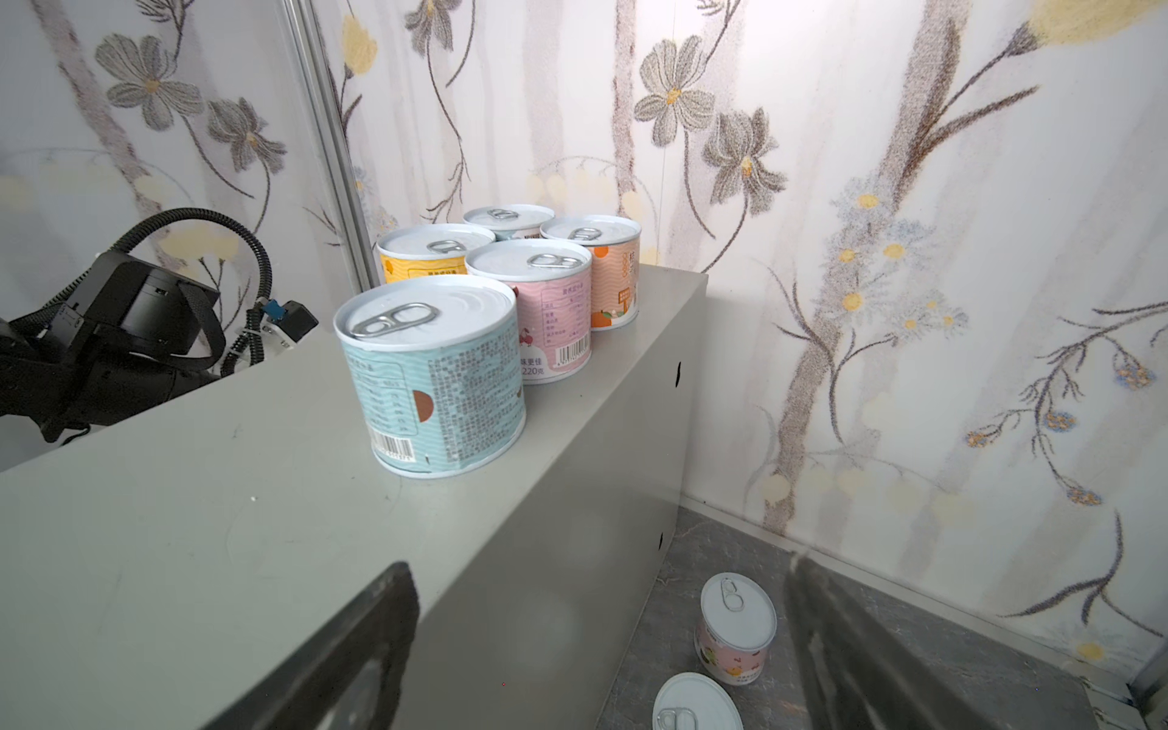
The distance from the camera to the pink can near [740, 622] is 417mm.
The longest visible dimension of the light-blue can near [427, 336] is 96mm.
